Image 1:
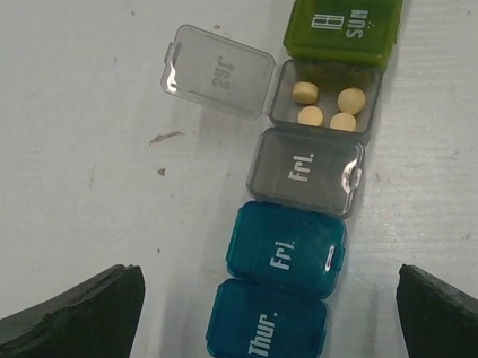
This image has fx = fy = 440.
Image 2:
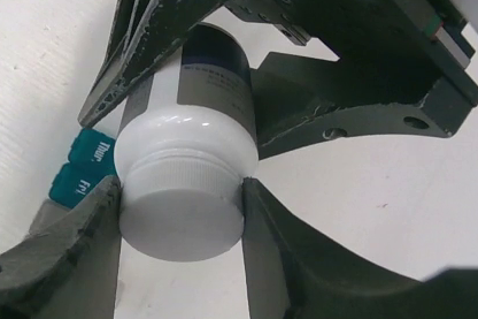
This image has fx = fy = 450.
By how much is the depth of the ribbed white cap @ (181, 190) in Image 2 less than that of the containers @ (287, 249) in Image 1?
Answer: 1.1 in
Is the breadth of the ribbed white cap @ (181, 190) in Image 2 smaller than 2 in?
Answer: yes
